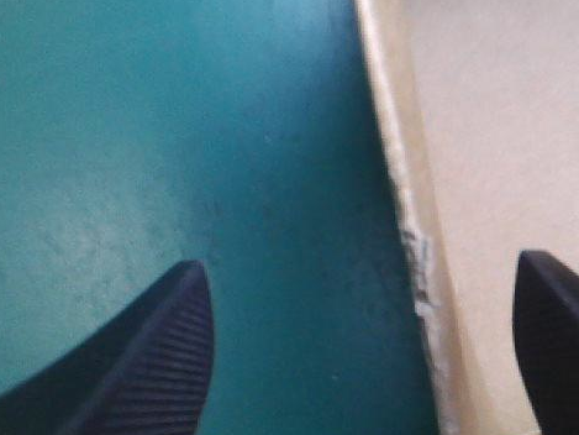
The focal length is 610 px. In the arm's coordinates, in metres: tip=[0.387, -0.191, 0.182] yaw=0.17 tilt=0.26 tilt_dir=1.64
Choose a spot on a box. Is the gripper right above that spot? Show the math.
Box: pixel (557, 25)
Where the gripper would land: (353, 195)
Gap right in the picture ≈ 0.074 m
Gap up in the picture ≈ 0.059 m
Picture right, in the arm's axes = (cos(yaw), sin(yaw)) = (cos(0.17), sin(0.17)) = (0.986, 0.169)
Picture up, in the arm's axes = (-sin(yaw), cos(yaw)) = (-0.169, 0.986)
Move = gap right × picture right + gap up × picture up = 0.074 × (0.986, 0.169) + 0.059 × (-0.169, 0.986) = (0.063, 0.071) m
Target = tip + move = (0.387, -0.191) + (0.063, 0.071) = (0.450, -0.120) m
Length of the move = √(0.063² + 0.071²) = 0.095 m
Lined up (within 0.02 m)? 0.095 ≥ 0.02, so no
